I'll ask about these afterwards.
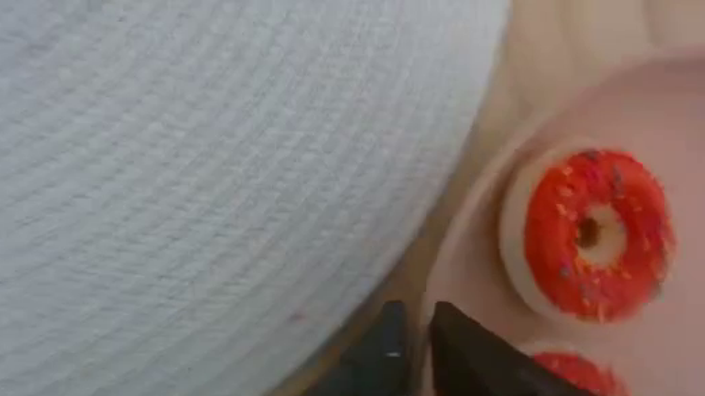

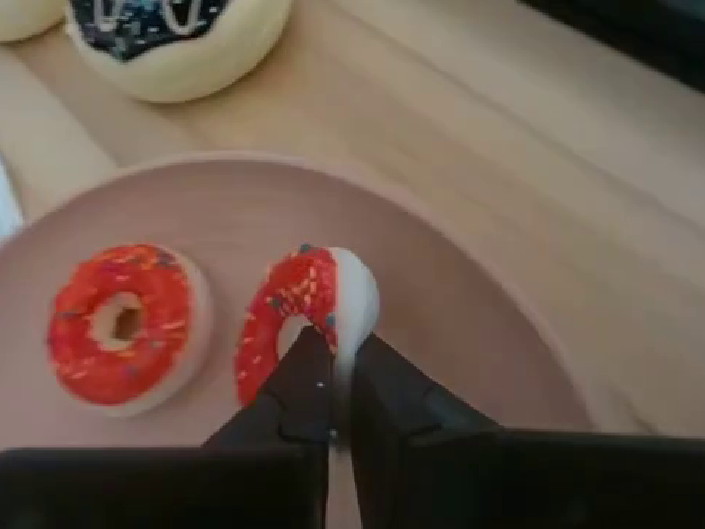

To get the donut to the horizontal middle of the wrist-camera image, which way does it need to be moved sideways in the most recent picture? Right.
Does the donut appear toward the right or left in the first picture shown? Right.
